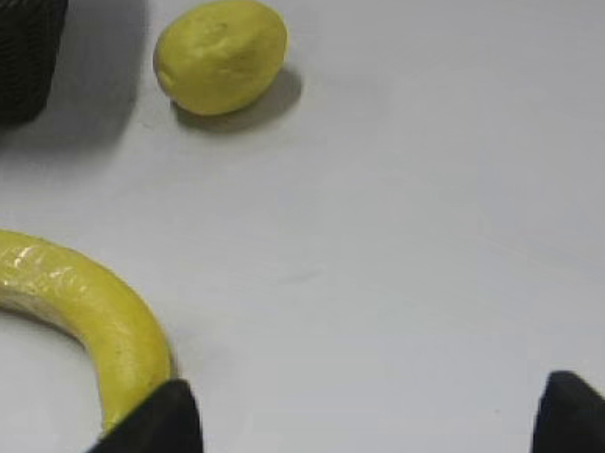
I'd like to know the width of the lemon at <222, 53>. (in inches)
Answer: I'd say 3.5 in.
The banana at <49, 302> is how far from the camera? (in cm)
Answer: Roughly 37.0 cm from the viewpoint.
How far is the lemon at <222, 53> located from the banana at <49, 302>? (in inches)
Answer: ~7.5 in
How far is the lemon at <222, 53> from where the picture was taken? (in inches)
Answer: The lemon at <222, 53> sits about 18.5 in away.
